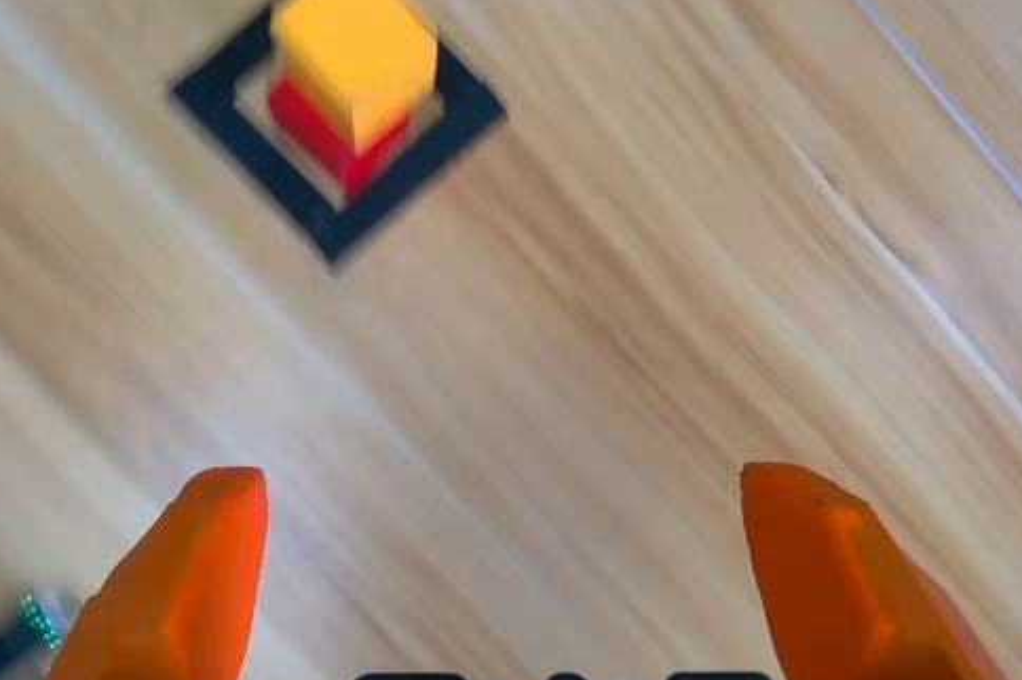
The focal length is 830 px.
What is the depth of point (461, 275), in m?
0.353
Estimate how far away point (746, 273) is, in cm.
36.5
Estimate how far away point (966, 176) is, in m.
0.375
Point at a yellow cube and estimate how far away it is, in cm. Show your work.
Position in the image: (349, 34)
Endpoints: (304, 92), (405, 3)
Size in the image = sqrt((405 - 304)^2 + (92 - 3)^2) = 135 px
Real size ≈ 4.6 cm
Distance = focal length * real size / size in the image = 830 * 4.6 / 135 = 28.3 cm
